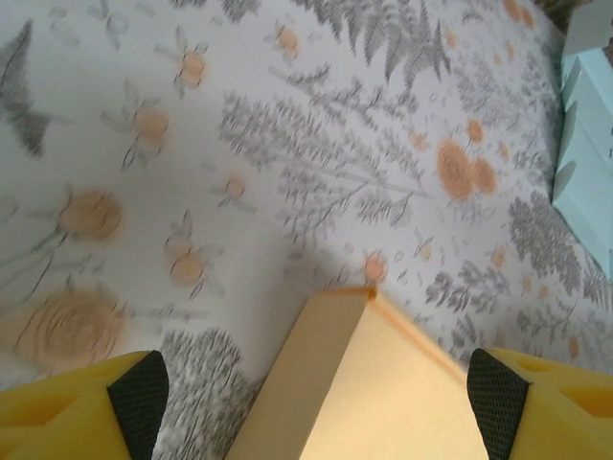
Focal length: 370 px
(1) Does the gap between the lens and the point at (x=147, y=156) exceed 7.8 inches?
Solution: Nope.
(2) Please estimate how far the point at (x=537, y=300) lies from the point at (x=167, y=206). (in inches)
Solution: 12.2 inches.
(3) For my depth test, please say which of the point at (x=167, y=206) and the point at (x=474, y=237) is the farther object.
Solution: The point at (x=474, y=237).
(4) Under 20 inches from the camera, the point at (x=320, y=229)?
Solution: Yep.
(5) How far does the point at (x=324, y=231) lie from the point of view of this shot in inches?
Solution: 7.6 inches.
